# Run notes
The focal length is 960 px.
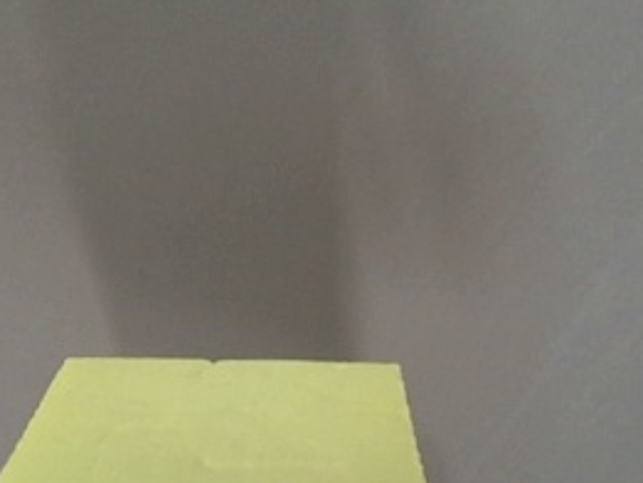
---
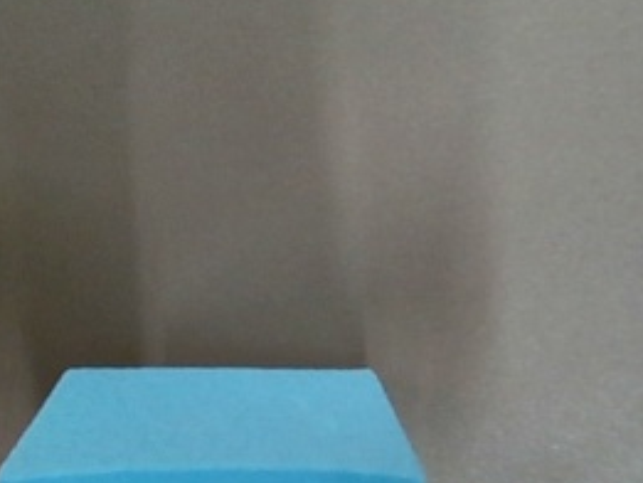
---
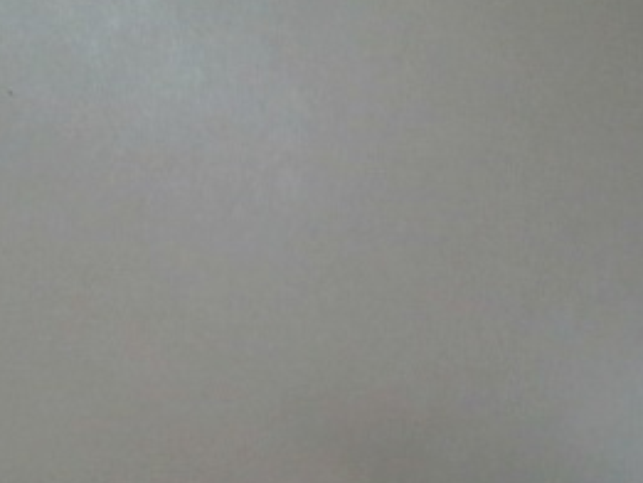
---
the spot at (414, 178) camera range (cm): 48.2
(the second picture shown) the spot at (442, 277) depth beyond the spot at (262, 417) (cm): 3.9
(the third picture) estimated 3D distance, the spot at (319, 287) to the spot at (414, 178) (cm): 7.2
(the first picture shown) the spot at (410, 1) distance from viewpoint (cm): 22.5
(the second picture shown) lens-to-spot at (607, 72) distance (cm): 18.0
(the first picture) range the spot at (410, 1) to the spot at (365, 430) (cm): 11.5
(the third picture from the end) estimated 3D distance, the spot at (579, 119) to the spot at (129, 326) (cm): 12.8
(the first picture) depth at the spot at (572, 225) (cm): 22.5
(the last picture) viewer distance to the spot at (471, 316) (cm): 48.1
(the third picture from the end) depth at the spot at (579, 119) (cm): 22.1
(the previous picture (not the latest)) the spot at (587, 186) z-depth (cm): 18.3
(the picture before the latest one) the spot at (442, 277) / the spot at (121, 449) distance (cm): 7.9
